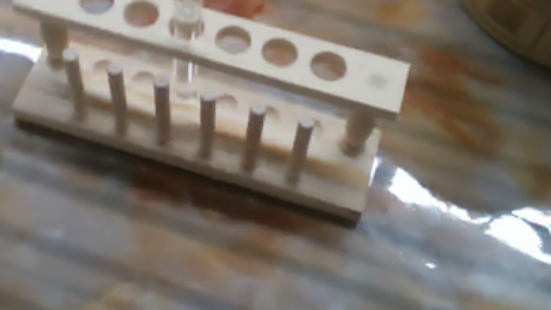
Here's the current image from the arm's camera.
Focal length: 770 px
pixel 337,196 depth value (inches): 19.1
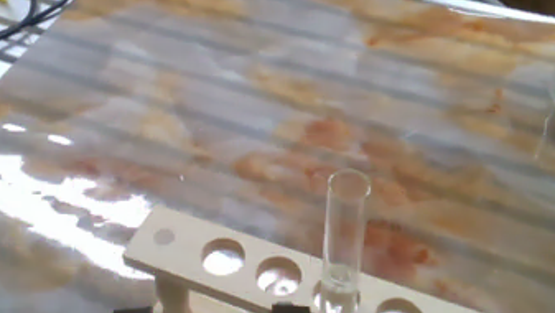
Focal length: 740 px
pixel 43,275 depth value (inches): 17.9
